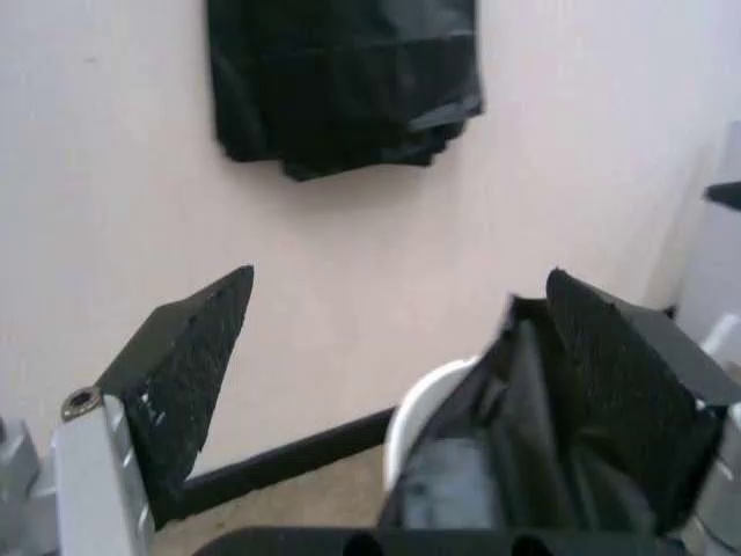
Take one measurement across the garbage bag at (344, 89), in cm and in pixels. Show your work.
Real size ≈ 34.8 cm
Opposite edges: (213, 89), (481, 89)
Apparent size = 481 - 213 = 268 px
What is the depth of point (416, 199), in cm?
59.6
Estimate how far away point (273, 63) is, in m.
0.420
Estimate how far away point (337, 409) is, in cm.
64.9
